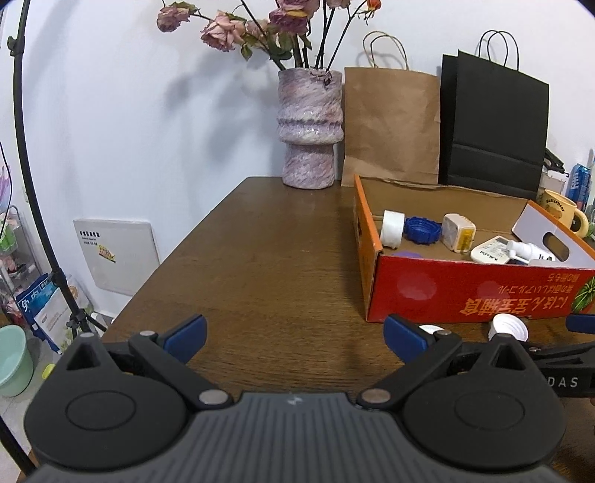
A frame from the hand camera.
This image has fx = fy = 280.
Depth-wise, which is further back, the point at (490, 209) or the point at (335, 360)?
the point at (490, 209)
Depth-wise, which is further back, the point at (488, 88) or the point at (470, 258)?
the point at (488, 88)
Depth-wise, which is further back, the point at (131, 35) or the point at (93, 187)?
the point at (93, 187)
